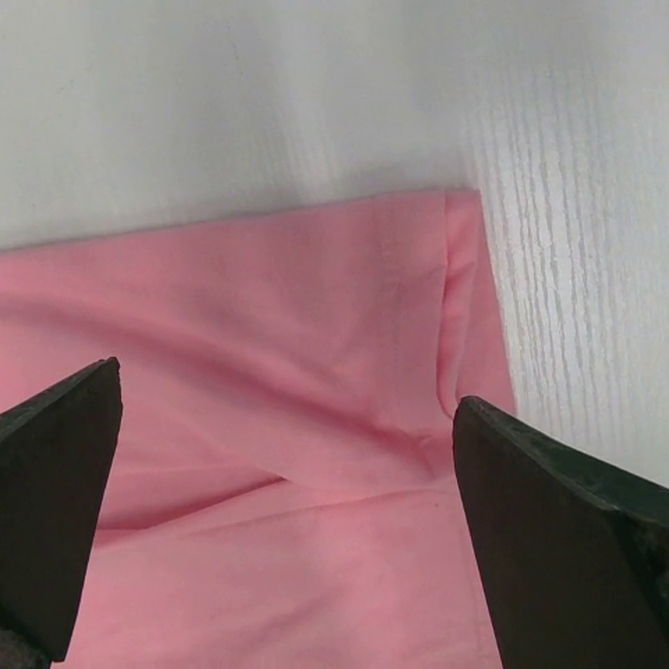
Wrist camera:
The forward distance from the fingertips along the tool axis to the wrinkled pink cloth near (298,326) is 69 millimeters.
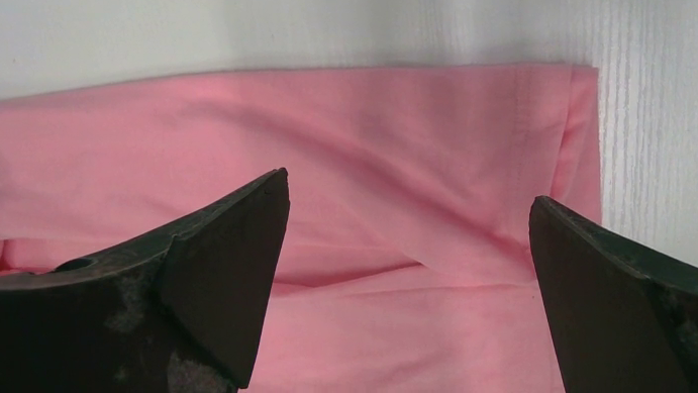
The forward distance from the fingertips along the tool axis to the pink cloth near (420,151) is 62 millimeters.
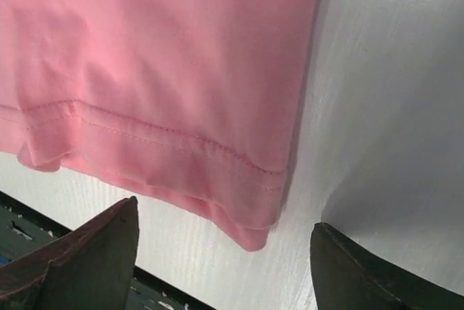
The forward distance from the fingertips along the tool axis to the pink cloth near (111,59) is 53 millimeters.
